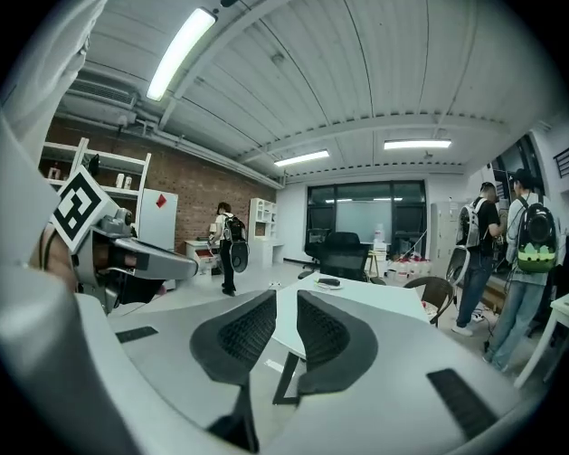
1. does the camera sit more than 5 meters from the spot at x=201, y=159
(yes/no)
No
